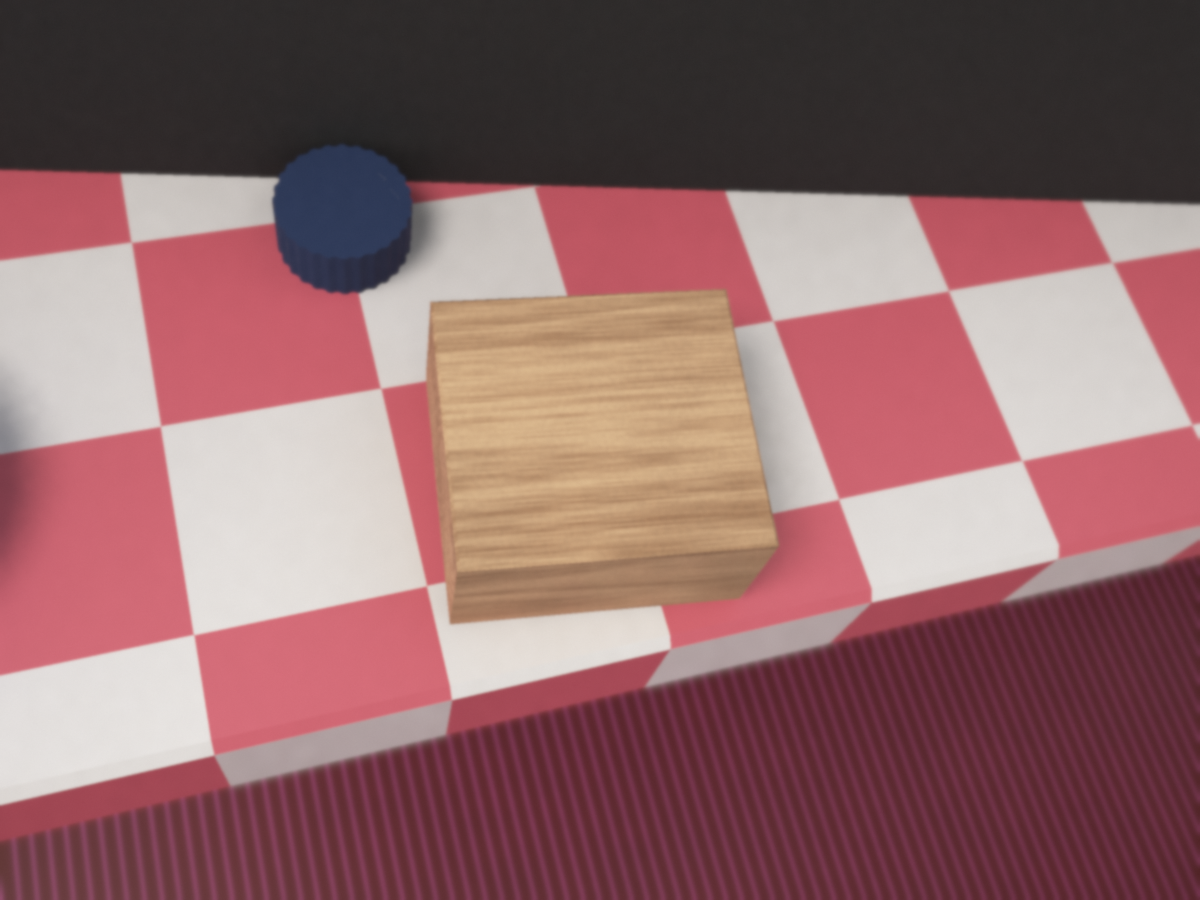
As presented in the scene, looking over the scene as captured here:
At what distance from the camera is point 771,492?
0.24 metres

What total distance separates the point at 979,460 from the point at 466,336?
0.10m

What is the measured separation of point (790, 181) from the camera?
26.9 centimetres

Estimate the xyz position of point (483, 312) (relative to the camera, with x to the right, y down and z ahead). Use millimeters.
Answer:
(-19, -23, 218)

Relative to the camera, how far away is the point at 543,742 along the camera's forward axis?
1.05 metres

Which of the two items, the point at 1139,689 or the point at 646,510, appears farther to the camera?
the point at 1139,689

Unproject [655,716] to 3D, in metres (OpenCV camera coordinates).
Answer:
(0.045, 0.217, 1.076)

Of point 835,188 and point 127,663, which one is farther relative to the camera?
point 835,188

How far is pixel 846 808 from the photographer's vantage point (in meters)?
1.07

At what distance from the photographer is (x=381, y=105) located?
0.783 feet

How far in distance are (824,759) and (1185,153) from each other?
87.3cm

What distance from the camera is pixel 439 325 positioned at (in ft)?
0.71

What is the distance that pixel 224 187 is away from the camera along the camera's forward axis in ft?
0.83

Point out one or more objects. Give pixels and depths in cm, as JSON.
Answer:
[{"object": "block", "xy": [593, 454], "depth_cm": 21.0}]

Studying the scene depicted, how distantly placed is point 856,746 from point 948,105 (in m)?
0.91

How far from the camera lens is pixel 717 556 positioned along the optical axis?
0.21m

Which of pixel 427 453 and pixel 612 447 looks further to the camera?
pixel 427 453

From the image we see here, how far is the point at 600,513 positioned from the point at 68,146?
0.12m
